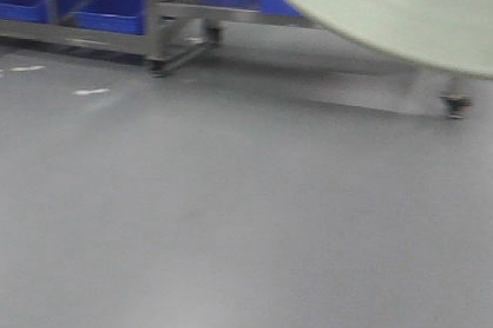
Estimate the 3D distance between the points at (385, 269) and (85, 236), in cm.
84.6
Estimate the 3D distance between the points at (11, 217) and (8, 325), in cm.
50.4
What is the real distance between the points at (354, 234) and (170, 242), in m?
0.538
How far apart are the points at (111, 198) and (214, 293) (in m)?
0.604
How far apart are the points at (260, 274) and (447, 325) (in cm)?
46.4
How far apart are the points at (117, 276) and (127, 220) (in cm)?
28.2
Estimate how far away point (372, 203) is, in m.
1.840
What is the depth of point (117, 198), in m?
1.955
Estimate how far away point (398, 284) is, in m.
1.487
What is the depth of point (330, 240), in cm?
167.4
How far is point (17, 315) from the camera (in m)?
1.423
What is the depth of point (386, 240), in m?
1.652
